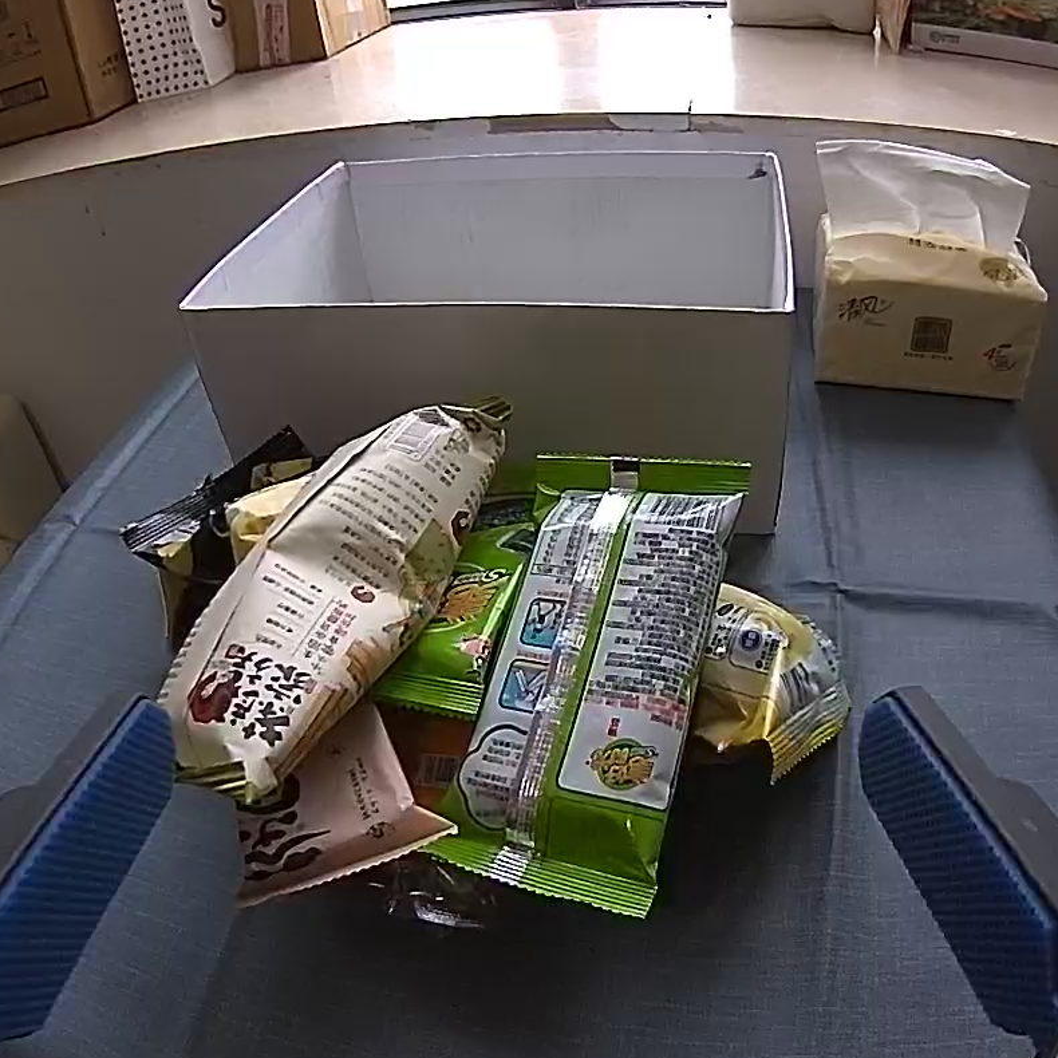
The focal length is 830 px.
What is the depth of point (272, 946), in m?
0.248
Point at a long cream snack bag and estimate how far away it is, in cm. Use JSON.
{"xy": [320, 608], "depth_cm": 24.3}
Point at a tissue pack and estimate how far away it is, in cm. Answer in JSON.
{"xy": [930, 300], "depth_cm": 41.1}
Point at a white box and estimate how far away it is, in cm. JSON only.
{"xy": [640, 312], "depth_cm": 32.2}
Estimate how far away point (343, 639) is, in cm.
23.8
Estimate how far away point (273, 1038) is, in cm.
22.0
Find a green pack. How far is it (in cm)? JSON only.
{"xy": [559, 801], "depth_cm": 22.7}
